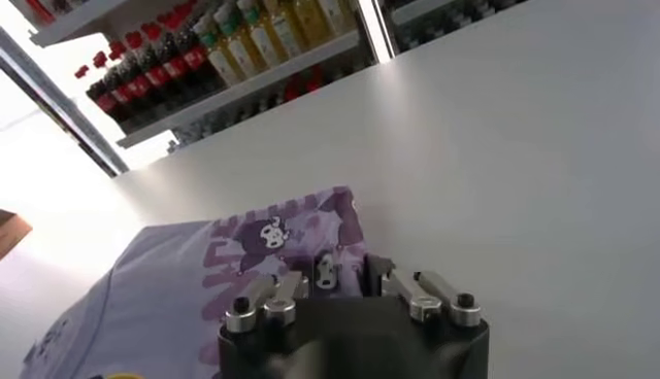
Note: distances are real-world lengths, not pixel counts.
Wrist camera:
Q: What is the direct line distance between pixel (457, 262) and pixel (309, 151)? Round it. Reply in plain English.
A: 22 cm or so.
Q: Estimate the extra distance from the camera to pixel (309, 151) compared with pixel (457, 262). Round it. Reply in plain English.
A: Roughly 18 cm.
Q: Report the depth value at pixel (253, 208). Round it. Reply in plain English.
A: It's about 34 cm away.
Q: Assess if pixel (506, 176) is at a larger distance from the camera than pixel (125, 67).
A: No
